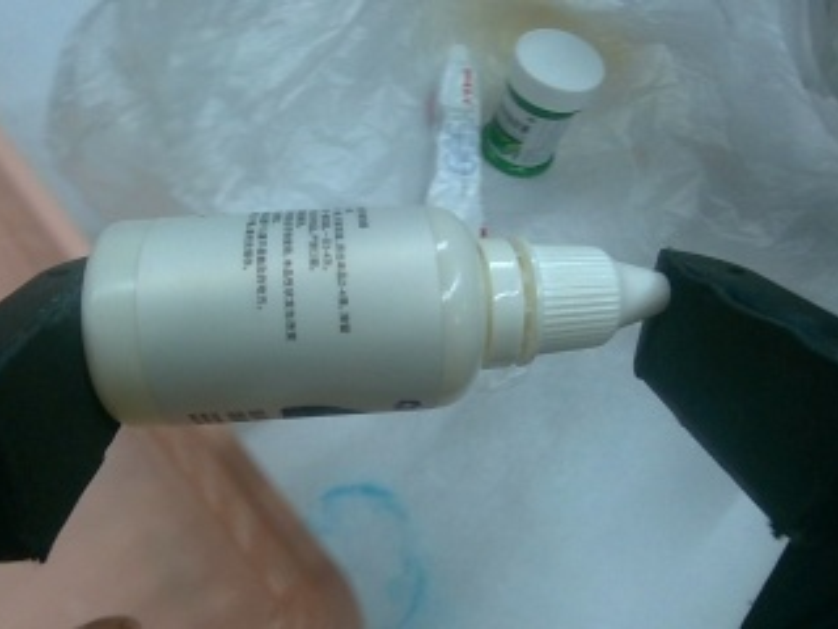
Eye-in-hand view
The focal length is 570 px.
How does the small white bottle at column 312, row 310 compare with the white cap at column 559, row 66 in distance from the camera? Answer farther or closer. closer
Starting from the small white bottle, which way in the image do you go to reach the white cap at column 559, row 66: up or down? up
Would a person carrying the white cap at column 559, row 66 over to the small white bottle have to move it toward the right or the left side of the photo? left
Does the white cap at column 559, row 66 have a width smaller than 20 mm? True or false? False.
Fingers open to 50 mm. Is the small white bottle too wide for them? True or false? False.
